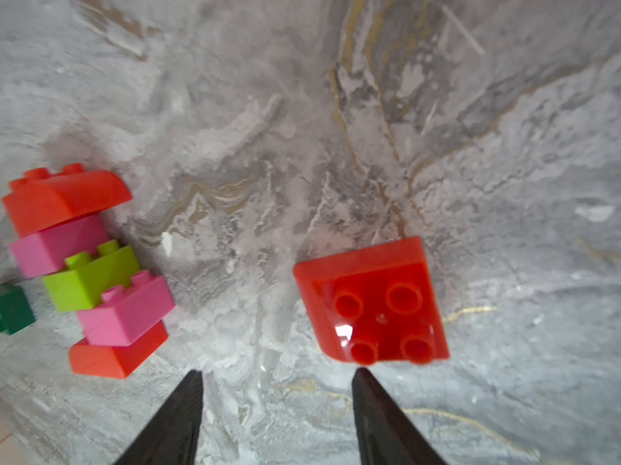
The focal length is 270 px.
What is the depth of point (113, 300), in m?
0.126
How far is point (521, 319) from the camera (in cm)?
8.6
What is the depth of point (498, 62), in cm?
7.0
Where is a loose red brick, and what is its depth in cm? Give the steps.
Pixel: (371, 301)
Opposite edges: (312, 325), (435, 296)
Apparent size = √((435 − 312)² + (325 − 296)²) = 126 px
Physical size ≈ 4.2 cm
Distance = focal length × physical size / apparent size = 270 × 4.2 / 126 = 9.0 cm
